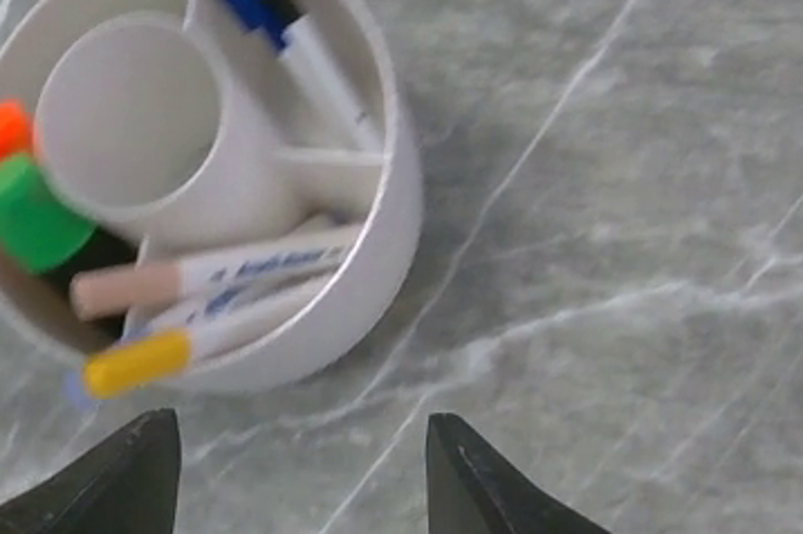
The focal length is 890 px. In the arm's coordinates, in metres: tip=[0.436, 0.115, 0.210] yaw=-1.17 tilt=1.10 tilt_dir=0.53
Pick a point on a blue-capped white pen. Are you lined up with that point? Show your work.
Blue-capped white pen: pixel (279, 25)
Going straight down, the gripper lands at: (450, 476)
Error right in the image ≈ -0.041 m
Error up in the image ≈ 0.142 m
Image right, in the arm's axes = (cos(yaw), sin(yaw)) = (cos(-1.17), sin(-1.17)) = (0.390, -0.921)
Image up, in the arm's axes = (-sin(yaw), cos(yaw)) = (0.921, 0.390)
Move = error right × image right + error up × image up = -0.041 × (0.390, -0.921) + 0.142 × (0.921, 0.390) = (0.115, 0.093) m
Goal = tip + move = (0.436, 0.115) + (0.115, 0.093) = (0.551, 0.208) m
Distance to move = √(0.115² + 0.093²) = 0.148 m
Lined up (within 0.02 m)? 0.148 ≥ 0.02, so no
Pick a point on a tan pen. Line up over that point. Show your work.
Tan pen: pixel (200, 274)
Going straight down, the gripper lands at: (450, 476)
Error right in the image ≈ -0.062 m
Error up in the image ≈ 0.058 m
Image right, in the arm's axes = (cos(yaw), sin(yaw)) = (cos(-1.17), sin(-1.17)) = (0.390, -0.921)
Image up, in the arm's axes = (-sin(yaw), cos(yaw)) = (0.921, 0.390)
Move = error right × image right + error up × image up = -0.062 × (0.390, -0.921) + 0.058 × (0.921, 0.390) = (0.029, 0.080) m
Goal = tip + move = (0.436, 0.115) + (0.029, 0.080) = (0.465, 0.195) m
Distance to move = √(0.029² + 0.080²) = 0.085 m
Lined up before the move (within 0.02 m)? 0.085 ≥ 0.02, so no
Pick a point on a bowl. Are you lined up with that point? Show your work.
Bowl: pixel (380, 216)
Going straight down, the gripper lands at: (450, 476)
Error right in the image ≈ -0.007 m
Error up in the image ≈ 0.073 m
Image right, in the arm's axes = (cos(yaw), sin(yaw)) = (cos(-1.17), sin(-1.17)) = (0.390, -0.921)
Image up, in the arm's axes = (-sin(yaw), cos(yaw)) = (0.921, 0.390)
Move = error right × image right + error up × image up = -0.007 × (0.390, -0.921) + 0.073 × (0.921, 0.390) = (0.065, 0.035) m
Goal = tip + move = (0.436, 0.115) + (0.065, 0.035) = (0.501, 0.150) m
Distance to move = √(0.065² + 0.035²) = 0.074 m
Lined up (within 0.02 m)? 0.074 ≥ 0.02, so no
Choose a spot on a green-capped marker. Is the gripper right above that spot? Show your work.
Green-capped marker: pixel (12, 209)
Going straight down, the gripper lands at: (450, 476)
Error right in the image ≈ -0.111 m
Error up in the image ≈ 0.073 m
Image right, in the arm's axes = (cos(yaw), sin(yaw)) = (cos(-1.17), sin(-1.17)) = (0.390, -0.921)
Image up, in the arm's axes = (-sin(yaw), cos(yaw)) = (0.921, 0.390)
Move = error right × image right + error up × image up = -0.111 × (0.390, -0.921) + 0.073 × (0.921, 0.390) = (0.024, 0.131) m
Goal = tip + move = (0.436, 0.115) + (0.024, 0.131) = (0.460, 0.246) m
Distance to move = √(0.024² + 0.131²) = 0.133 m
Lined up (within 0.02 m)? 0.133 ≥ 0.02, so no
